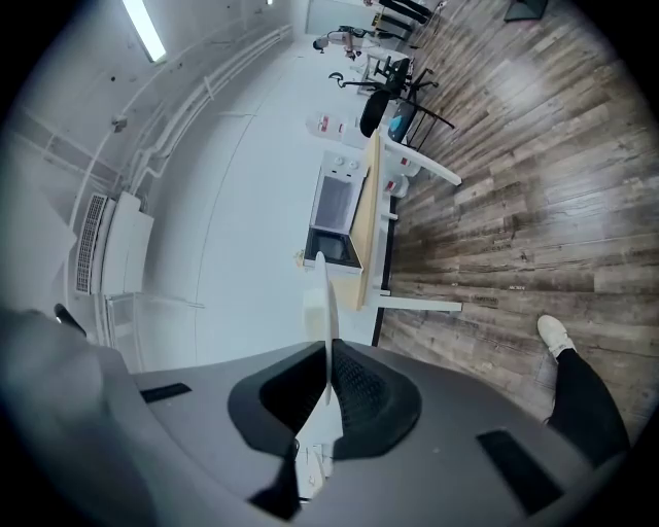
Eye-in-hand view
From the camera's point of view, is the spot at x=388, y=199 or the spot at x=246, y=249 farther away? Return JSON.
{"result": "spot at x=388, y=199"}

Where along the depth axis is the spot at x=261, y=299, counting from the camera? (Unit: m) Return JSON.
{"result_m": 1.50}

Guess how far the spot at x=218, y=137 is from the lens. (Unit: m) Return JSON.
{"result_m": 1.48}

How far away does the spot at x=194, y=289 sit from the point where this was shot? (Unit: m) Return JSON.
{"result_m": 1.37}

